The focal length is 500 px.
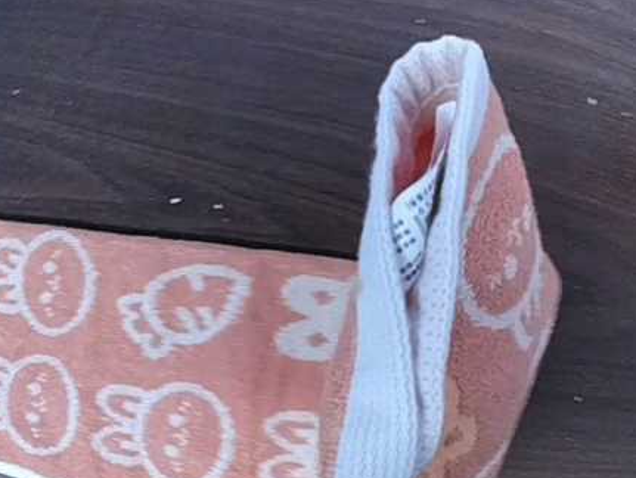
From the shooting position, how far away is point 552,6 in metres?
0.258

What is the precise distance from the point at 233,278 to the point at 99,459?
0.359 feet

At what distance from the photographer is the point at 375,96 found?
0.802ft

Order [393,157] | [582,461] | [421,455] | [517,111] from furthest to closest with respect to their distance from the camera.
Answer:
[517,111] → [582,461] → [393,157] → [421,455]

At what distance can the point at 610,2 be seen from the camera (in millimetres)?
260

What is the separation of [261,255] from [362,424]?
0.152 metres

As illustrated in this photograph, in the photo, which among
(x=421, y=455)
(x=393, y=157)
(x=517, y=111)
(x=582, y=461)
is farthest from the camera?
(x=517, y=111)

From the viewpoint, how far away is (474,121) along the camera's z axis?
10.2 centimetres

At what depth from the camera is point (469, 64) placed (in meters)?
0.103

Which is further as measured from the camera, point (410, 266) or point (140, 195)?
point (140, 195)

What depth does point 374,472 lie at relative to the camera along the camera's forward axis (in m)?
0.073

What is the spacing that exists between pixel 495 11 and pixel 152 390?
0.271m

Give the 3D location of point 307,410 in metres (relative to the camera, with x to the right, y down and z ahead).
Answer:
(-0.005, 0.074, 0.209)

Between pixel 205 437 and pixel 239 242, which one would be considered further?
pixel 239 242

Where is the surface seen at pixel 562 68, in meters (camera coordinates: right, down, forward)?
(0.137, -0.097, 0.248)

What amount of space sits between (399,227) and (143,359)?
168mm

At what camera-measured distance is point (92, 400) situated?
0.687 ft

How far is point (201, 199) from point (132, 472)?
0.133 meters

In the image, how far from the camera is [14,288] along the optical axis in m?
0.221

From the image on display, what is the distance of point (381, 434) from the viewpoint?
0.074 meters

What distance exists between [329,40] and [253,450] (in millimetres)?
207

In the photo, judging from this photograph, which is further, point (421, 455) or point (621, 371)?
point (621, 371)

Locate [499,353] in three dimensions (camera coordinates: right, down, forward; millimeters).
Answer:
(50, 31, 128)
